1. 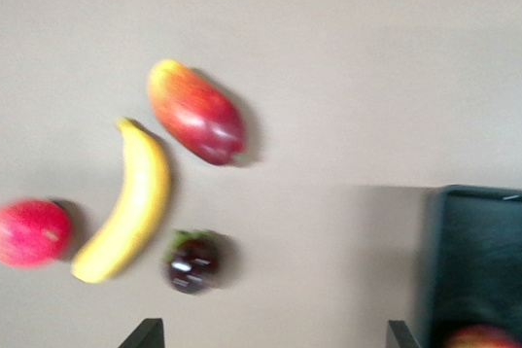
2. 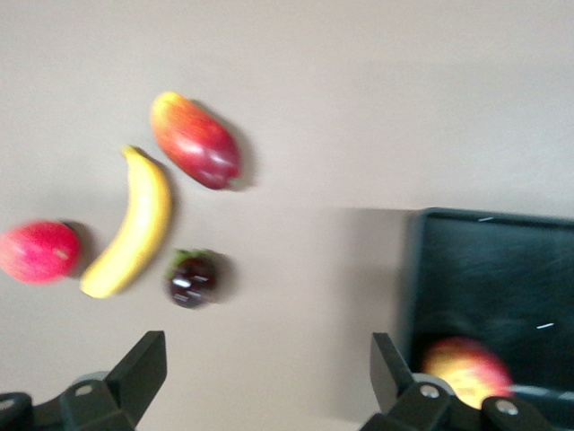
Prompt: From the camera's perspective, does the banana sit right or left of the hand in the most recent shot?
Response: left

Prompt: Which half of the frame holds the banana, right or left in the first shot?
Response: left

